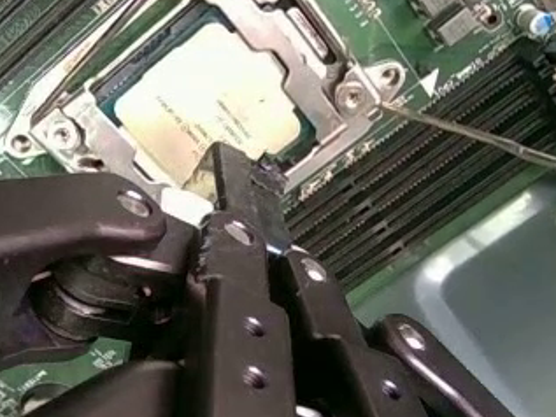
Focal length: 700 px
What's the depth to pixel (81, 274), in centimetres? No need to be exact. approx. 11 centimetres
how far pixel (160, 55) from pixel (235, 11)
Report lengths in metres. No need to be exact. approx. 0.02 metres
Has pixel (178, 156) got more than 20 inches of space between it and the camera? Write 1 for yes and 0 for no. 0
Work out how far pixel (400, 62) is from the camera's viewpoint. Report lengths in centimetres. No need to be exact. approx. 21 centimetres
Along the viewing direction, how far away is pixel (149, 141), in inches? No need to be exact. approx. 8 inches
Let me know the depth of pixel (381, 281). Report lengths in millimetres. approx. 244 millimetres
